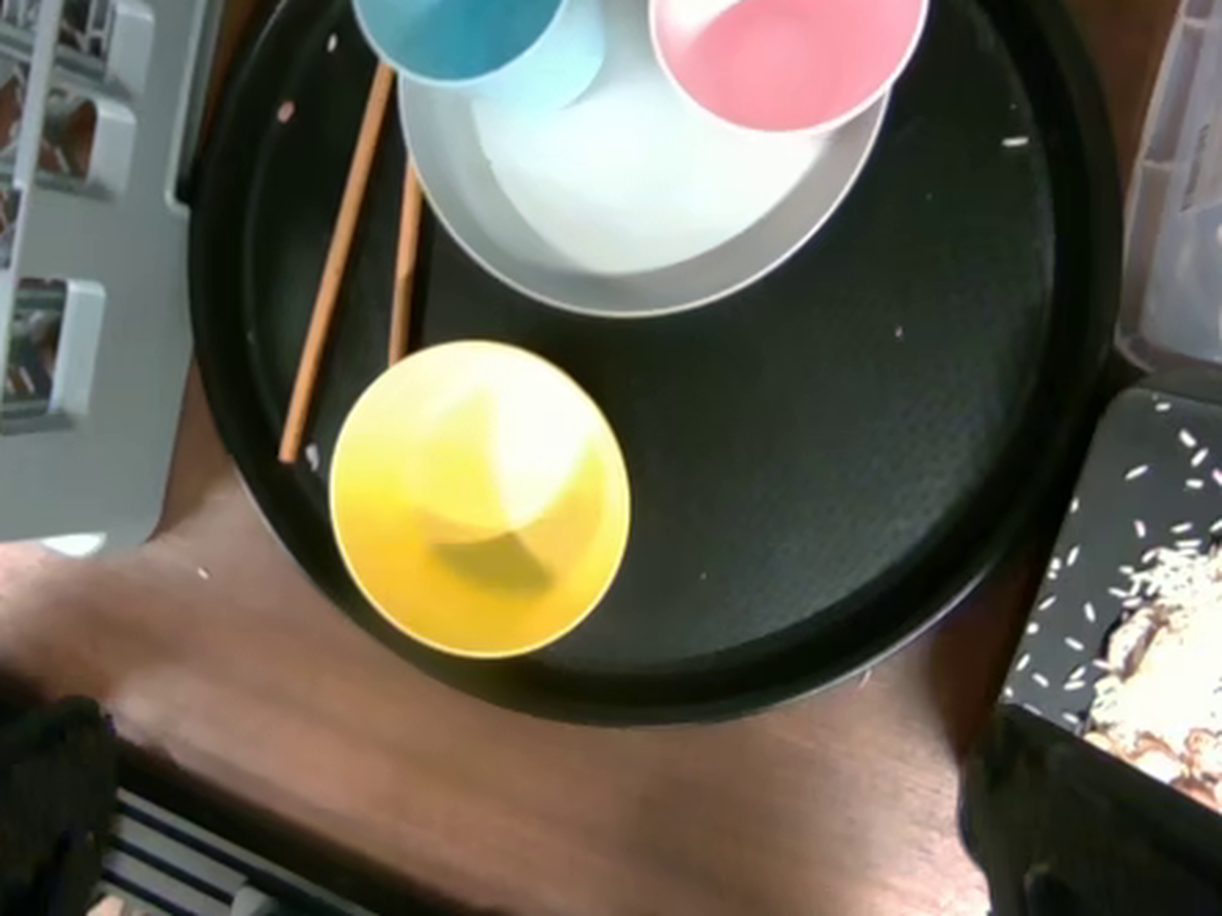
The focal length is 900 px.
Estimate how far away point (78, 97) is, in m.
0.33
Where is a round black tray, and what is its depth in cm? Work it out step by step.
Location: (848, 412)
Edge pixels: (197, 327), (1110, 322)
Span in the image = √((1110 - 197)² + (327 - 322)²) = 913 px
Actual span ≈ 36.3 cm
Depth = focal length × actual span / span in the image = 900 × 36.3 / 913 = 35.8 cm
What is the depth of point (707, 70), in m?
0.27
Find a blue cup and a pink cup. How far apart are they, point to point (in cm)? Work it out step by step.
Blue cup: pixel (478, 12), depth ≈ 30.6 cm
Pink cup: pixel (784, 4), depth ≈ 27.0 cm
Gap across the image ≈ 9.6 cm
Depth gap = 30.6 - 27.0 = 3.6 cm
Distance = √(gap across the image² + depth gap²) = √(9.6² + 3.6²) = 10.3 cm
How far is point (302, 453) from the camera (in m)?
0.41
